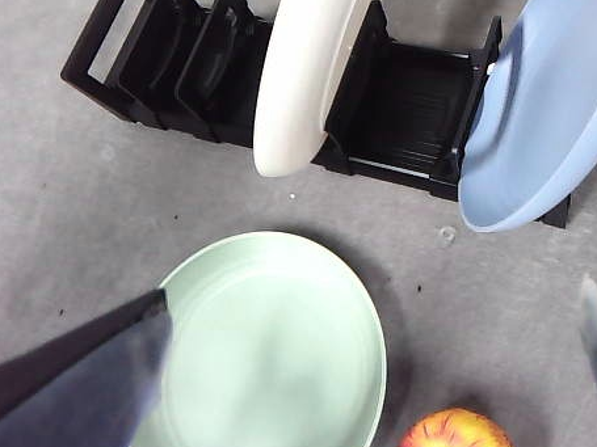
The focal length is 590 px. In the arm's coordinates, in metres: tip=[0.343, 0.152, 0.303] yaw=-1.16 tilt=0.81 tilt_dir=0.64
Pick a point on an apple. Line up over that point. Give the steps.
Apple: at (454, 443)
Going straight down, the gripper lands at: (478, 403)
Offset right in the image ≈ -0.010 m
Offset up in the image ≈ -0.025 m
Image right, in the arm's axes = (cos(yaw), sin(yaw)) = (cos(-1.16), sin(-1.16)) = (0.399, -0.917)
Image up, in the arm's axes = (-sin(yaw), cos(yaw)) = (0.917, 0.399)
Move = offset right × image right + offset up × image up = -0.010 × (0.399, -0.917) + (-0.025) × (0.917, 0.399) = (-0.027, -0.001) m
Goal = tip + move = (0.343, 0.152) + (-0.027, -0.001) = (0.316, 0.151) m
Distance to move = √((-0.027)² + (-0.001)²) = 0.027 m
Lined up already (within 0.02 m)? 0.027 ≥ 0.02, so no
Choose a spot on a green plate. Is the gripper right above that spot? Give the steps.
Green plate: at (270, 404)
Going straight down, the gripper lands at: (478, 403)
Offset right in the image ≈ -0.145 m
Offset up in the image ≈ 0.001 m
Image right, in the arm's axes = (cos(yaw), sin(yaw)) = (cos(-1.16), sin(-1.16)) = (0.399, -0.917)
Image up, in the arm's axes = (-sin(yaw), cos(yaw)) = (0.917, 0.399)
Move = offset right × image right + offset up × image up = -0.145 × (0.399, -0.917) + 0.001 × (0.917, 0.399) = (-0.057, 0.133) m
Goal = tip + move = (0.343, 0.152) + (-0.057, 0.133) = (0.286, 0.285) m
Distance to move = √((-0.057)² + 0.133²) = 0.145 m
Lined up (within 0.02 m)? 0.145 ≥ 0.02, so no
